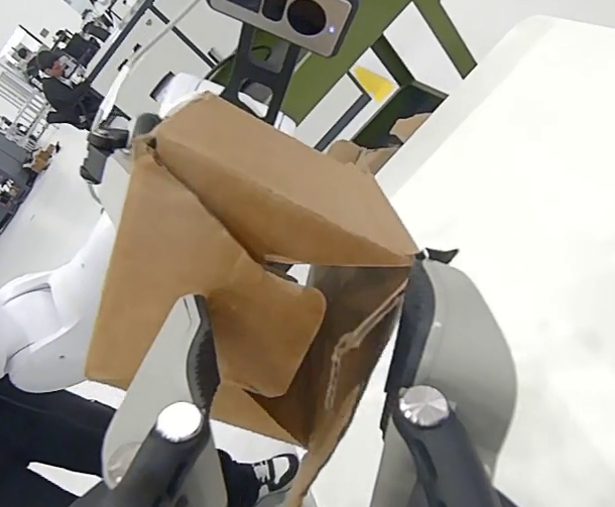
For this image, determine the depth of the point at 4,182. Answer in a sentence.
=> Its depth is about 153.7 inches.
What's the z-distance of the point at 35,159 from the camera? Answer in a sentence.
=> It's roughly 159.5 inches from the lens.
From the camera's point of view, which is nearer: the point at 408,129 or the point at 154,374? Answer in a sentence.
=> The closer one is the point at 154,374.
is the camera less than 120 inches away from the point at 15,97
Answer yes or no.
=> No.
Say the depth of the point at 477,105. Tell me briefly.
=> 25.9 inches from the camera.
